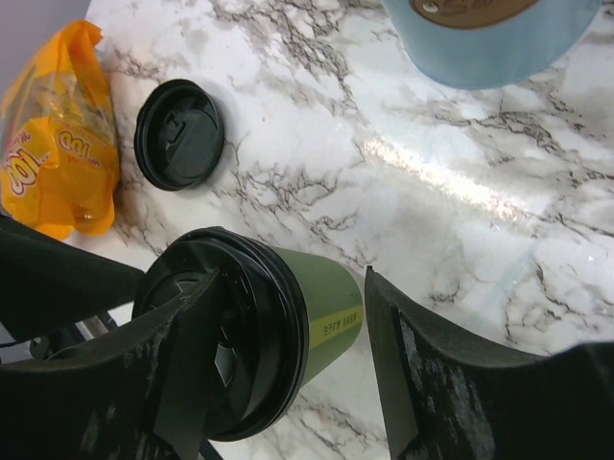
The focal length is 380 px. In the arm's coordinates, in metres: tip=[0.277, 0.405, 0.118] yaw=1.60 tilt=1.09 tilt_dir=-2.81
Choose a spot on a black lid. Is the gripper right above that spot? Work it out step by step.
Black lid: pixel (179, 126)
Where the gripper would land: (294, 281)
Offset right in the image ~ -0.167 m
Offset up in the image ~ 0.135 m
Image right, in the arm's axes = (cos(yaw), sin(yaw)) = (cos(1.60), sin(1.60)) = (-0.029, 1.000)
Image up, in the arm's axes = (-sin(yaw), cos(yaw)) = (-1.000, -0.029)
Move = offset right * image right + offset up * image up = -0.167 * (-0.029, 1.000) + 0.135 * (-1.000, -0.029) = (-0.130, -0.171) m
Target = tip + move = (0.277, 0.405) + (-0.130, -0.171) = (0.147, 0.234) m
Distance to move = sqrt((-0.130)**2 + (-0.171)**2) = 0.215 m
Lined up (within 0.02 m)? 0.215 >= 0.02, so no
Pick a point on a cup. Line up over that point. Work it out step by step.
Cup: pixel (465, 43)
Where the gripper would land: (294, 281)
Offset right in the image ~ 0.065 m
Offset up in the image ~ 0.105 m
Image right, in the arm's axes = (cos(yaw), sin(yaw)) = (cos(1.60), sin(1.60)) = (-0.029, 1.000)
Image up, in the arm's axes = (-sin(yaw), cos(yaw)) = (-1.000, -0.029)
Move = offset right * image right + offset up * image up = 0.065 * (-0.029, 1.000) + 0.105 * (-1.000, -0.029) = (-0.107, 0.062) m
Target = tip + move = (0.277, 0.405) + (-0.107, 0.062) = (0.170, 0.467) m
Distance to move = sqrt((-0.107)**2 + 0.062**2) = 0.124 m
Lined up to begin with (within 0.02 m)? 0.124 >= 0.02, so no
